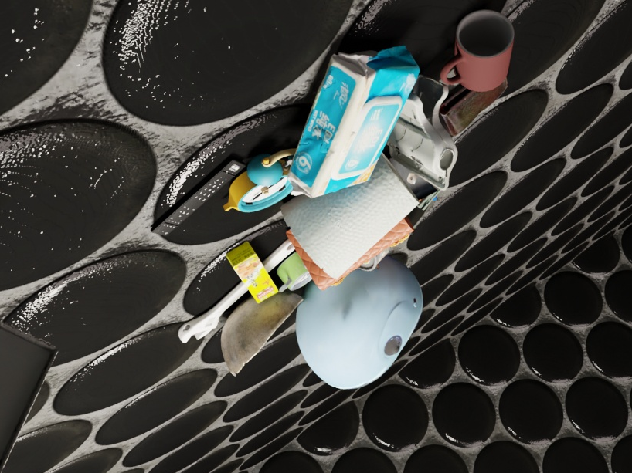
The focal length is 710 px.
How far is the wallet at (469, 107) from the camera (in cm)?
109.5
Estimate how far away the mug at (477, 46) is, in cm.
92.6
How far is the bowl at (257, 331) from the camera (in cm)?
123.8
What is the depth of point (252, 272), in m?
1.105
